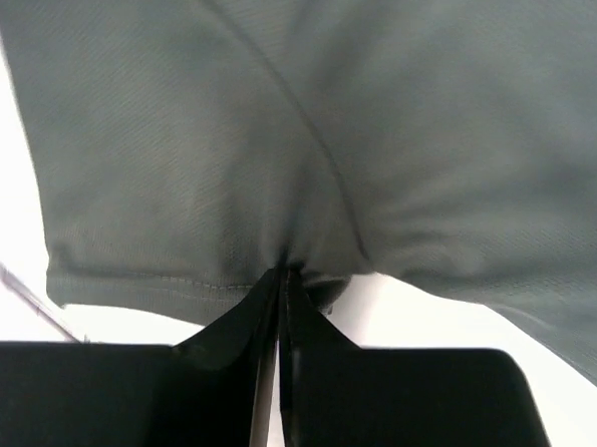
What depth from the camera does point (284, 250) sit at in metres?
0.14

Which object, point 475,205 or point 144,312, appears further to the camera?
point 144,312

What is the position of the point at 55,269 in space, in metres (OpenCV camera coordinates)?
(-0.109, 0.020, 0.174)

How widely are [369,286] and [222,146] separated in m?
0.07

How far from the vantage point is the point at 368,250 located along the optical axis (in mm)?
135

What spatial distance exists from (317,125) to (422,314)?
7.7 cm

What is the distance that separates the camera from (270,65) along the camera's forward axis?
12.1 centimetres

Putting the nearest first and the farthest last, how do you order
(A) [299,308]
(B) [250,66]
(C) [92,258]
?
(A) [299,308], (B) [250,66], (C) [92,258]

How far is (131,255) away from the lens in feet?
0.52

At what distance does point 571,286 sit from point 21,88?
19.5 cm

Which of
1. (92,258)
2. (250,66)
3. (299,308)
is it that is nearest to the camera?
(299,308)

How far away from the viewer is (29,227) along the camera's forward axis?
6.73 inches

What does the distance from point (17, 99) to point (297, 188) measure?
0.362ft

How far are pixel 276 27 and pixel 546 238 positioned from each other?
0.10 metres

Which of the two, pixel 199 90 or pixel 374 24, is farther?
pixel 199 90

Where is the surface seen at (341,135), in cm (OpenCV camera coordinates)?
(1.3, -2.7, 12.4)

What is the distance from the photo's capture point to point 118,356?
0.108 feet

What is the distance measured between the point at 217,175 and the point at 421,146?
6.8 cm

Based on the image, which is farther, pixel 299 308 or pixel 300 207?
pixel 300 207

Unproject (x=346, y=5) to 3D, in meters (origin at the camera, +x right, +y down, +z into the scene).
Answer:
(0.013, -0.059, 0.108)

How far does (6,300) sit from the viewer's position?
19.1 cm

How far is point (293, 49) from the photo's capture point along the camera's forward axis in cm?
11.7

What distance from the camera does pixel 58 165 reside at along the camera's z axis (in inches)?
6.00
